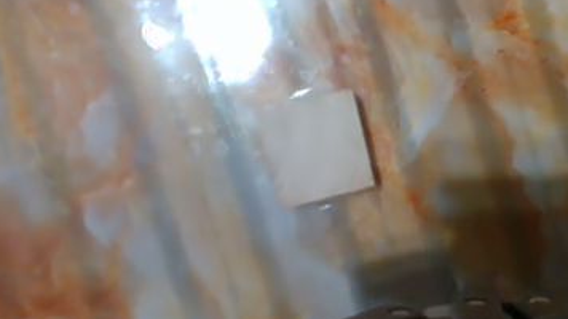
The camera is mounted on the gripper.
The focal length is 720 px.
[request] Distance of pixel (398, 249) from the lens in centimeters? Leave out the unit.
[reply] 39.6
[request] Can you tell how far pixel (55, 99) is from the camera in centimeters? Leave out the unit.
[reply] 39.8
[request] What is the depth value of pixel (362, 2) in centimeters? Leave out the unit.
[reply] 38.5
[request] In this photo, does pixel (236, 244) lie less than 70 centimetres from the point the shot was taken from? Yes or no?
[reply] Yes
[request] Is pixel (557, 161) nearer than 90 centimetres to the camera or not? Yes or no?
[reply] Yes
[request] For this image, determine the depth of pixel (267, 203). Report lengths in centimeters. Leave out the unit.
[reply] 39.7
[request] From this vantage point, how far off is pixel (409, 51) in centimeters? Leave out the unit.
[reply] 38.6
